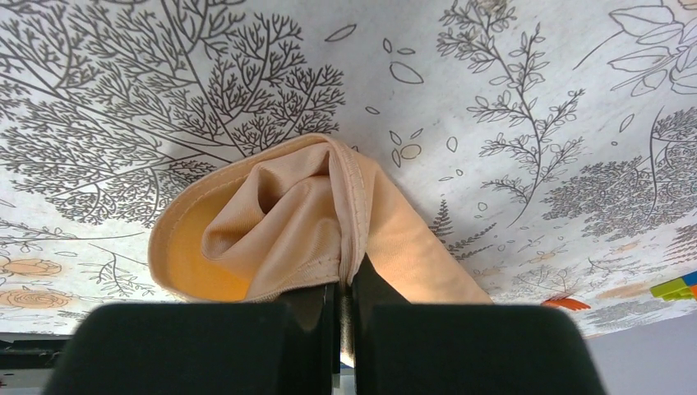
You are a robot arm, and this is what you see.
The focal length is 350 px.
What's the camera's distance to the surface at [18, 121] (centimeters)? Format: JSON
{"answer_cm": 8.6}
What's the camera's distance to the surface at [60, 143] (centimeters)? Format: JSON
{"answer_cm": 9.3}
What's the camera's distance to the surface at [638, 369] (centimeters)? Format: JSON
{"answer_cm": 64.9}
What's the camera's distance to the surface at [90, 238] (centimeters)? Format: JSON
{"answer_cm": 13.3}
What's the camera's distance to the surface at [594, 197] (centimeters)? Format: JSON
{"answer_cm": 16.7}
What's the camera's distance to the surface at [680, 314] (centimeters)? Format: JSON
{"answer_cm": 56.3}
